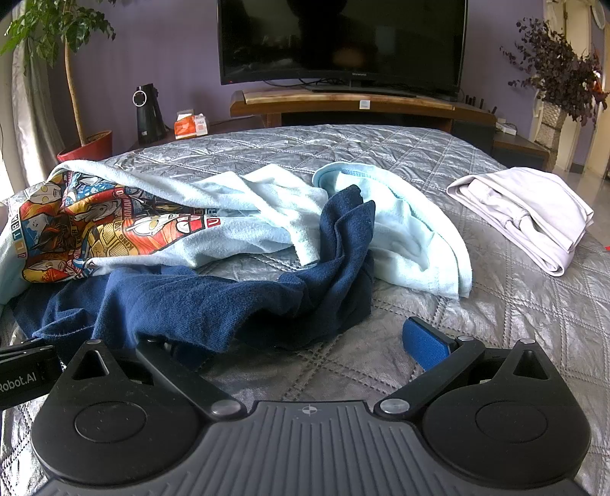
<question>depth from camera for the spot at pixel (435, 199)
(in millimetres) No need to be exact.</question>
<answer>277 millimetres.</answer>
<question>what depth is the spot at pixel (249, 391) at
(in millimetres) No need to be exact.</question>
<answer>124 millimetres.</answer>
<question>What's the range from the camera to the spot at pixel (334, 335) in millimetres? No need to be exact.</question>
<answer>149 millimetres.</answer>
